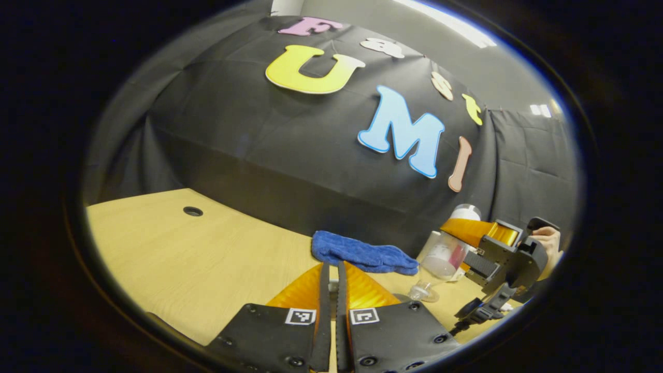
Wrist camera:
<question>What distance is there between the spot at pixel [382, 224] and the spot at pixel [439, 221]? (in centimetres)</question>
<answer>roughly 31.7 centimetres</answer>
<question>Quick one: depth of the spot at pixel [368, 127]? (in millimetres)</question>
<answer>roughly 528 millimetres</answer>
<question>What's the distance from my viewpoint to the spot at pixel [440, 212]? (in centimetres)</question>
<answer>roughly 62.7 centimetres</answer>
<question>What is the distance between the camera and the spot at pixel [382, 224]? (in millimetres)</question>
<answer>roughly 577 millimetres</answer>
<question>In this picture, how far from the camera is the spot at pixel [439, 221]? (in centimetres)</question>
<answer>roughly 63.2 centimetres</answer>
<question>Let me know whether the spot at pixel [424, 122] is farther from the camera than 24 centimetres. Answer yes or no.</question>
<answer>yes</answer>
